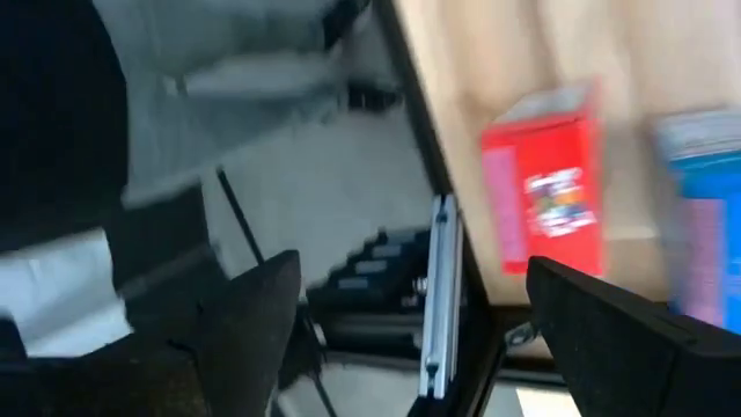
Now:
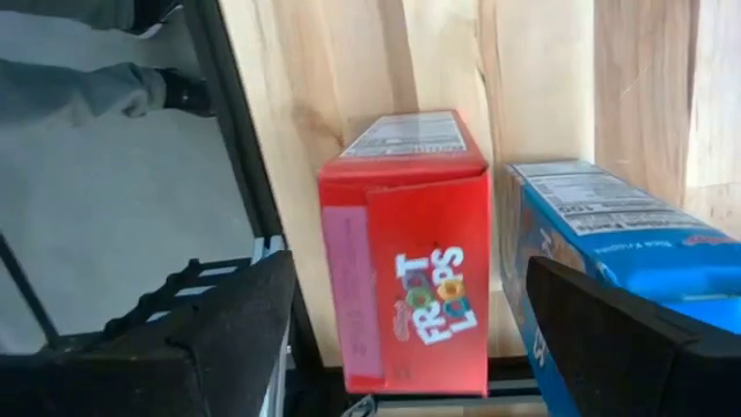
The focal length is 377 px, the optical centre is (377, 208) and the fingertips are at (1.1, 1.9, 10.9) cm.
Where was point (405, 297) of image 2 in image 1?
[536, 204]
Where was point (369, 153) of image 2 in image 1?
[511, 117]
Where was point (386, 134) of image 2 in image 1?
[529, 104]
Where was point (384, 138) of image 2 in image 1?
[527, 106]
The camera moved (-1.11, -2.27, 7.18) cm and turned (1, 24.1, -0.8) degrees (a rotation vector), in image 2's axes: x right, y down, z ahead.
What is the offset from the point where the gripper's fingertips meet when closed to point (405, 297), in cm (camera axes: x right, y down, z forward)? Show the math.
In image 1: (536, 204)
Lens distortion: small
Corrected for the turn = (536, 204) rotated by (-1, -24.1, 0.8) degrees = (369, 212)
Parallax in y = 212 - 297 = -85 px
Pixels from centre = 212 - 208 = 4 px
Depth = (focal length · move down - pixels from centre · move ahead) / parallax = (377 · (-2.27) - 4 · 7.18) / (-85) = (-855.79 - 28.72) / (-85) = -884.51 / (-85) = 10.4 cm
Right of the camera = (x - centre x) · depth / focal length = (405 - 377) · 10.4 / 377 = 0.8 cm
Down from the camera = (y - centre y) · depth / focal length = (297 - 208) · 10.4 / 377 = 2.5 cm
From the fingertips = (right, down, depth) - fingertips = (0.8, 2.5, 10.4) - (1.1, 1.9, 10.9) = (-0.3, 0.6, -0.5) cm
Between the fingers? yes
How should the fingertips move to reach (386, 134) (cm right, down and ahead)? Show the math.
In image 1: (529, 104)
Lens distortion: small, but the parallax is too slight for a reliable depth
Depth ≈ 14.4 cm
Right of the camera = (x - centre x) · depth / focal length = (386 - 377) · 14.4 / 377 = 0.3 cm
Down from the camera = (y - centre y) · depth / focal length = (134 - 208) · 14.4 / 377 = -2.8 cm
From the fingertips = (right, down, depth) - fingertips = (0.3, -2.8, 14.4) - (1.1, 1.9, 10.9) = (-0.8, -4.7, 3.5) cm
Between the fingers? no
